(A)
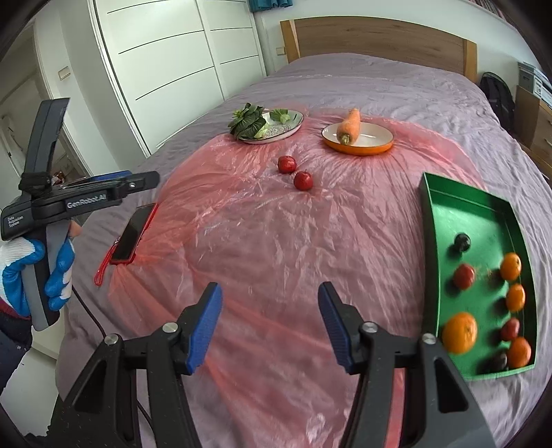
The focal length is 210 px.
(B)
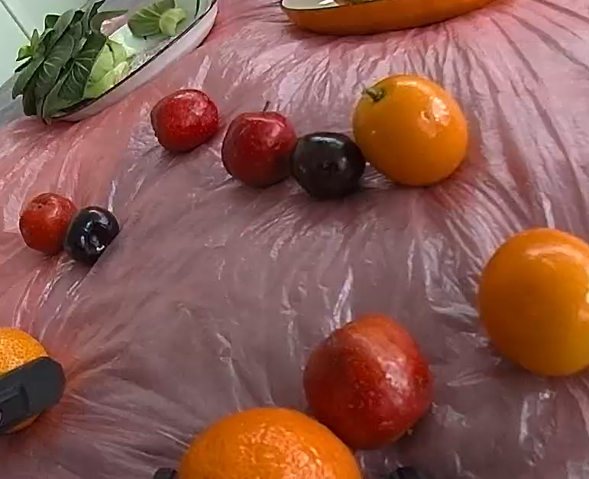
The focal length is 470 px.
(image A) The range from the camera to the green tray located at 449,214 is 0.25 metres.
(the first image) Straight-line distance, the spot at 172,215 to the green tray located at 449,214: 0.49 metres.
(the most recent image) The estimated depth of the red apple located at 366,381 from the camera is 0.10 metres.
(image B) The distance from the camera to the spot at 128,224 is 0.21 metres.
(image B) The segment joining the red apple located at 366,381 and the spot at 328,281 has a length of 0.05 metres.
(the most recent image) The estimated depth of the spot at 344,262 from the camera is 0.15 metres.
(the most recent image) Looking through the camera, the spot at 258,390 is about 0.13 metres away.
